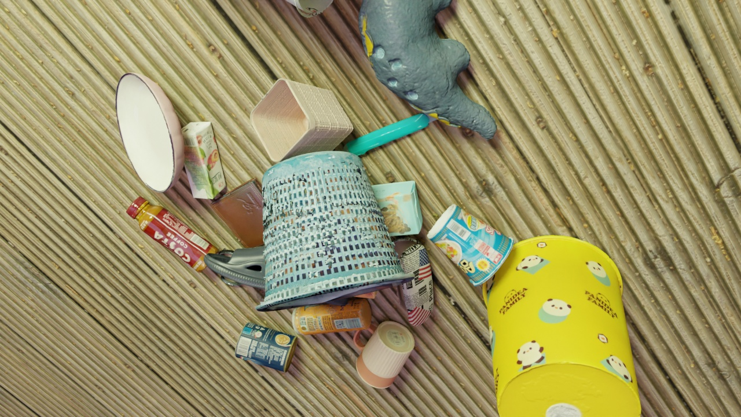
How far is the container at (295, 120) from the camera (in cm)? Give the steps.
Edges: (261, 143), (338, 100)
Actual size across the view ≈ 12.8 cm
Size in pixels = √((338 - 261)² + (143 - 100)²) = 88 px
Focal length ≈ 530 px
Depth = focal length · actual size / size in pixels = 530 · 12.8 / 88 = 77.1 cm
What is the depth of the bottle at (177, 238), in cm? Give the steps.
Edges: (129, 206), (206, 266)
Actual size across the view ≈ 18.2 cm
Size in pixels = √((206 - 129)² + (266 - 206)²) = 98 px
Depth = focal length · actual size / size in pixels = 530 · 18.2 / 98 = 98.4 cm
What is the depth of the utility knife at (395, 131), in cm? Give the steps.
Edges: (346, 151), (429, 115)
Actual size across the view ≈ 13.9 cm
Size in pixels = √((429 - 346)² + (151 - 115)²) = 90 px
Depth = focal length · actual size / size in pixels = 530 · 13.9 / 90 = 81.9 cm
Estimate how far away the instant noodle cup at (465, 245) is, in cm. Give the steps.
Edges: (438, 218), (499, 267)
Actual size across the view ≈ 12.6 cm
Size in pixels = √((499 - 438)² + (267 - 218)²) = 78 px
Depth = focal length · actual size / size in pixels = 530 · 12.6 / 78 = 85.6 cm
